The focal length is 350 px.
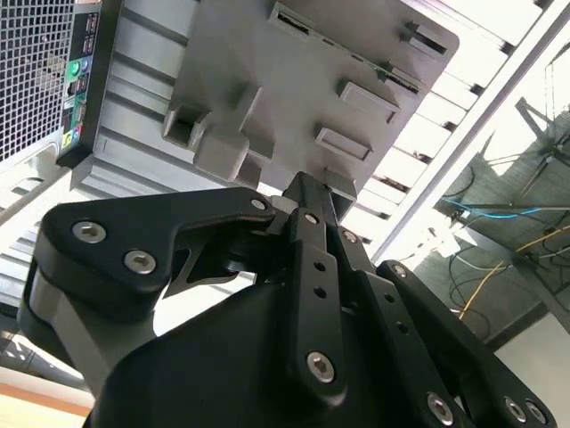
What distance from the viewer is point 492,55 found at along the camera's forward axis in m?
0.315

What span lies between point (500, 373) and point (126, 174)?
0.392 meters

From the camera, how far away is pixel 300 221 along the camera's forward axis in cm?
12.0

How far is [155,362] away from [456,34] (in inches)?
13.91

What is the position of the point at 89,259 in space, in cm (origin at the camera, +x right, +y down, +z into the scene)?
(-3.8, 1.0, 6.8)

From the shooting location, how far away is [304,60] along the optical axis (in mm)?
318

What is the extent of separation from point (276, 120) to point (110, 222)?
285 mm

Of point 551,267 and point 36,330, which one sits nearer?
point 36,330

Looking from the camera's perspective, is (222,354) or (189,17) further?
(189,17)

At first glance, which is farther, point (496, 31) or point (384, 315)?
point (496, 31)

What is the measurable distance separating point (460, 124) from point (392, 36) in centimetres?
11.5

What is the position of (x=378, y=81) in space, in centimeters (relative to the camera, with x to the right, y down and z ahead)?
(8.8, -11.9, 32.4)

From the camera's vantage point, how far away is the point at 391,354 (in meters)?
0.077

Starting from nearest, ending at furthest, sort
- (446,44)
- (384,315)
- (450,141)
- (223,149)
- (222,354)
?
(222,354)
(384,315)
(223,149)
(446,44)
(450,141)

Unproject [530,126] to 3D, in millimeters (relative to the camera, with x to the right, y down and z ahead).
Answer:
(824, -284, 1165)

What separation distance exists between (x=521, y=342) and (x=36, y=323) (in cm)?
197.1

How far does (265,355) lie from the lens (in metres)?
0.071

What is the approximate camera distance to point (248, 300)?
0.272 ft

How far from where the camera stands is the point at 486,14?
29.8cm

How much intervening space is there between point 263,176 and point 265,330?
312mm

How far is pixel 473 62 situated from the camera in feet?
1.047

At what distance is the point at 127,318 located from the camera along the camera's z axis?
72 mm

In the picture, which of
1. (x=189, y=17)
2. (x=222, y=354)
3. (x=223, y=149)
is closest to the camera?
(x=222, y=354)
